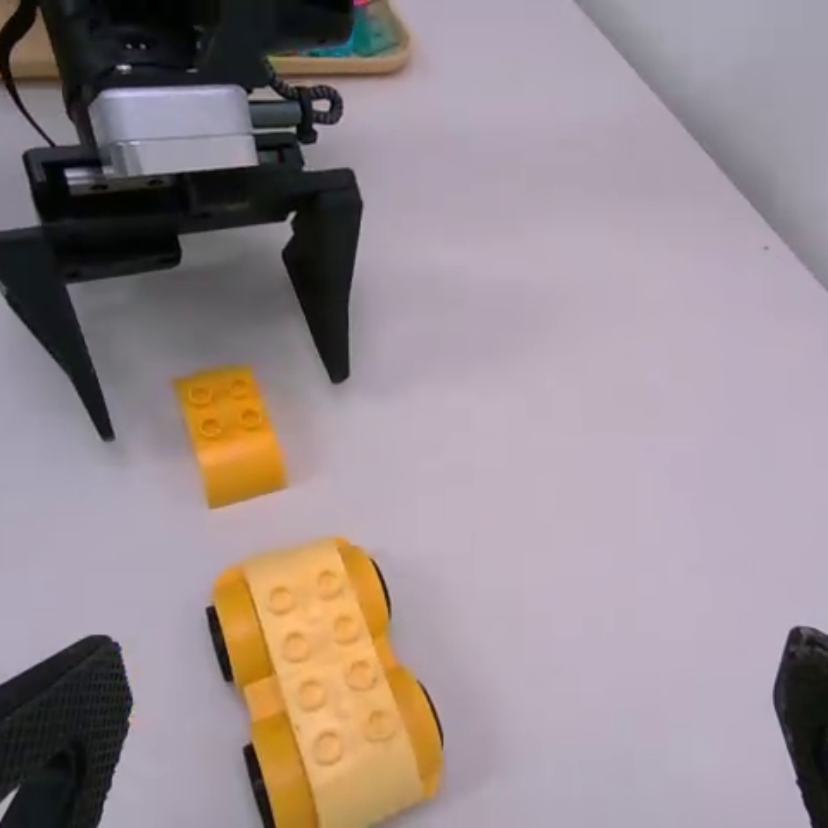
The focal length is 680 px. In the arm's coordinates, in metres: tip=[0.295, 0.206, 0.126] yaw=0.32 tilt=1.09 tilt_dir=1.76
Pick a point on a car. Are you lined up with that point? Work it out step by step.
Car: pixel (328, 682)
Where the gripper would land if it went straight down: (347, 791)
Gap right in the image ≈ -0.009 m
Gap up in the image ≈ 0.029 m
Image right, in the arm's axes = (cos(yaw), sin(yaw)) = (cos(0.32), sin(0.32)) = (0.949, 0.315)
Image up, in the arm's axes = (-sin(yaw), cos(yaw)) = (-0.315, 0.949)
Move = gap right × image right + gap up × image up = -0.009 × (0.949, 0.315) + 0.029 × (-0.315, 0.949) = (-0.018, 0.025) m
Goal = tip + move = (0.295, 0.206) + (-0.018, 0.025) = (0.277, 0.231) m
Length of the move = √((-0.018)² + 0.025²) = 0.031 m
Lined up (within 0.02 m)? 0.031 ≥ 0.02, so no
